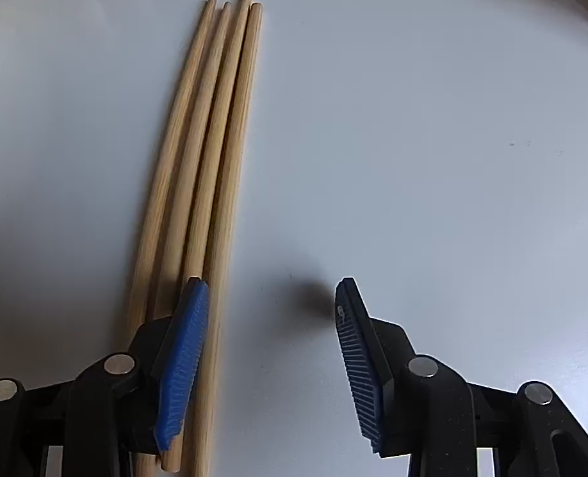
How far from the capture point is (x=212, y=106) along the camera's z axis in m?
0.160

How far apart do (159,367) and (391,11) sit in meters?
0.198

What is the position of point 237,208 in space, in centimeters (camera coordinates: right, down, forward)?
(-2.1, -1.1, 14.5)

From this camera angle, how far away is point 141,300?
13.2 cm

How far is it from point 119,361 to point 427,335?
0.319 feet

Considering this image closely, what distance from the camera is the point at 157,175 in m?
0.146

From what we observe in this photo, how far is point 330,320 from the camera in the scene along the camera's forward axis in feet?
0.429

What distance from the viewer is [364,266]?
13.7 centimetres

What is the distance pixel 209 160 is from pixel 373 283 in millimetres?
76

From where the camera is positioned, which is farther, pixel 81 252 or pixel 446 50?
pixel 446 50

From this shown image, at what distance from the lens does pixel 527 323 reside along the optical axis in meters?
0.127

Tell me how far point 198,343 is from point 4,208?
0.122 meters

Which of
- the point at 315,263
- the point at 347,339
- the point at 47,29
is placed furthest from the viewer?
the point at 47,29

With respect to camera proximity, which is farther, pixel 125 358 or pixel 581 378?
pixel 581 378

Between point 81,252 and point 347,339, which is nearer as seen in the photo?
point 347,339

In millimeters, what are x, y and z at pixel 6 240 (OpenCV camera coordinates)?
(-128, 4, 143)

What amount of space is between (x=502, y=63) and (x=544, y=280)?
0.367 feet

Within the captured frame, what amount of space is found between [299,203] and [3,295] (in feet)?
0.432

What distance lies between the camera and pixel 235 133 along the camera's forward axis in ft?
0.498

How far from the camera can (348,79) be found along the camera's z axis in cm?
16.5

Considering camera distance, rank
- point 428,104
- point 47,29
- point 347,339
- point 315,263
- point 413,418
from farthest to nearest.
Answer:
point 47,29 → point 428,104 → point 315,263 → point 347,339 → point 413,418

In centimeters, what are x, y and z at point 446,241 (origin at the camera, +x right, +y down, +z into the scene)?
(5.7, 0.2, 13.9)

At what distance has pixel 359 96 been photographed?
0.161 meters
